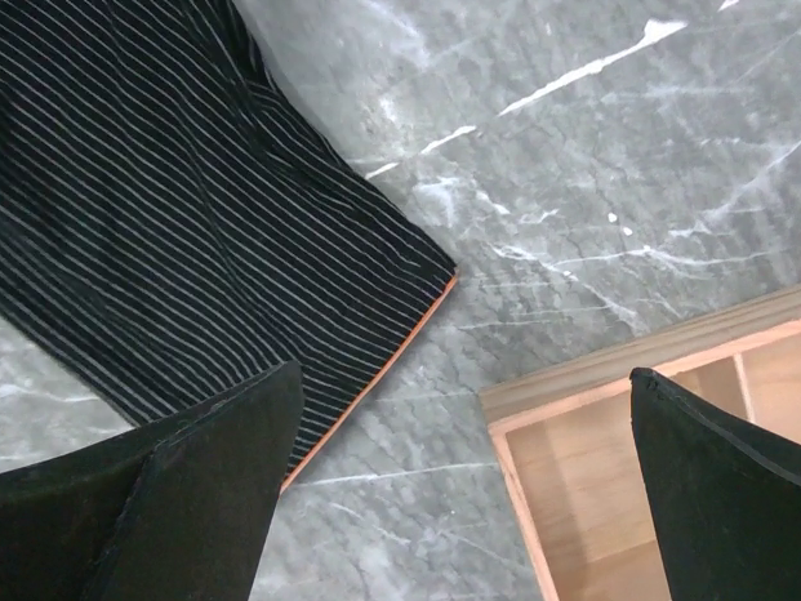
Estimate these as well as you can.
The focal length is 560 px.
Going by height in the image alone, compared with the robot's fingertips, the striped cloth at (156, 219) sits higher.
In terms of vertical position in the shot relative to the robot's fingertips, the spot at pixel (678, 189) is further up.
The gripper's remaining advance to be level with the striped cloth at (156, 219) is 0.110m.
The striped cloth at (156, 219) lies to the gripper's left.
